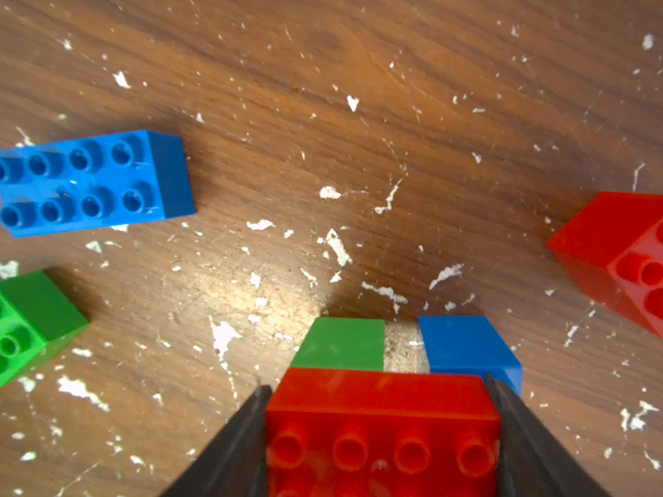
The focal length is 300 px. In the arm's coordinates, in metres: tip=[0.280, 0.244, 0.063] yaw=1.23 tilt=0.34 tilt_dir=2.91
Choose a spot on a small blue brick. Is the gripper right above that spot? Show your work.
Small blue brick: pixel (465, 346)
Spot straight below the gripper: (373, 403)
Offset right in the image ≈ 0.034 m
Offset up in the image ≈ 0.009 m
Image right, in the arm's axes = (cos(yaw), sin(yaw)) = (cos(1.23), sin(1.23)) = (0.334, 0.942)
Image up, in the arm's axes = (-sin(yaw), cos(yaw)) = (-0.942, 0.334)
Move = offset right * image right + offset up * image up = 0.034 * (0.334, 0.942) + 0.009 * (-0.942, 0.334) = (0.003, 0.035) m
Goal = tip + move = (0.280, 0.244) + (0.003, 0.035) = (0.283, 0.279) m
Distance to move = sqrt(0.003^2 + 0.035^2) = 0.035 m
Lined up (within 0.02 m)? 0.035 >= 0.02, so no
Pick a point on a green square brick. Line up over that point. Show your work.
Green square brick: pixel (344, 343)
Spot straight below the gripper: (373, 403)
Offset right in the image ≈ -0.011 m
Offset up in the image ≈ 0.010 m
Image right, in the arm's axes = (cos(yaw), sin(yaw)) = (cos(1.23), sin(1.23)) = (0.334, 0.942)
Image up, in the arm's axes = (-sin(yaw), cos(yaw)) = (-0.942, 0.334)
Move = offset right * image right + offset up * image up = -0.011 * (0.334, 0.942) + 0.010 * (-0.942, 0.334) = (-0.013, -0.007) m
Goal = tip + move = (0.280, 0.244) + (-0.013, -0.007) = (0.267, 0.237) m
Distance to move = sqrt((-0.013)^2 + (-0.007)^2) = 0.015 m
Lined up before moving (within 0.02 m)? 0.015 < 0.02, so yes
